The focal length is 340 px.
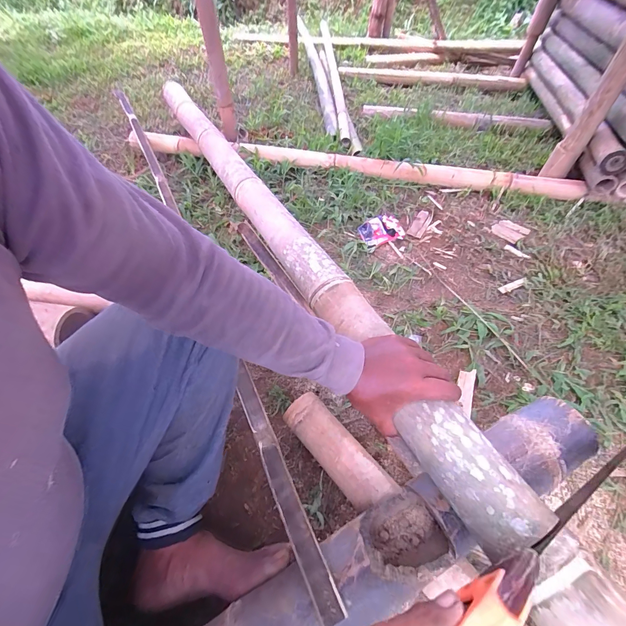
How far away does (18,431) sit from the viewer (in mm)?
192

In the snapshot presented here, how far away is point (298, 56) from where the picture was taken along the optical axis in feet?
6.474

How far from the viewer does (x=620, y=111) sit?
0.962m

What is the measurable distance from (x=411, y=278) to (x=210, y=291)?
0.619 meters

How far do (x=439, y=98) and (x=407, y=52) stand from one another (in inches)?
26.56

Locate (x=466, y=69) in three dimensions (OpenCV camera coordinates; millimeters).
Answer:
(1003, -1588, 2205)

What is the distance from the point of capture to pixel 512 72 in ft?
7.027

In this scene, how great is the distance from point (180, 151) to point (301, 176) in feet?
1.435

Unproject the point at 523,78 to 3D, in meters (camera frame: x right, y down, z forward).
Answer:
(1.138, -1.269, 1.827)

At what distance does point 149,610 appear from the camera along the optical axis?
1.466 feet

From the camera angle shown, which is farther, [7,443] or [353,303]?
[353,303]

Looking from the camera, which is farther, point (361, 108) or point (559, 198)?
point (361, 108)

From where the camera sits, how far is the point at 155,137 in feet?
3.986

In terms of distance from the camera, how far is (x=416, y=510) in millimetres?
457

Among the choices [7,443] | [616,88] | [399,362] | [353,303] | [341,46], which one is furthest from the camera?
[341,46]

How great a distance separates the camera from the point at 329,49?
6.889ft

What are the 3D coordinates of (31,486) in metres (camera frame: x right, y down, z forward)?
(-0.177, 0.109, 0.211)

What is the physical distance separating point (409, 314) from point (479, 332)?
153 millimetres

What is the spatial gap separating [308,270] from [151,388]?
0.295 metres

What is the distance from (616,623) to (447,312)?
555 millimetres

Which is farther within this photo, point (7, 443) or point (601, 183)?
point (601, 183)

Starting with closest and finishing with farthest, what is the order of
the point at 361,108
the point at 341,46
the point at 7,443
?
the point at 7,443 < the point at 361,108 < the point at 341,46

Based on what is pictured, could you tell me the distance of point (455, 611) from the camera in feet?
0.753
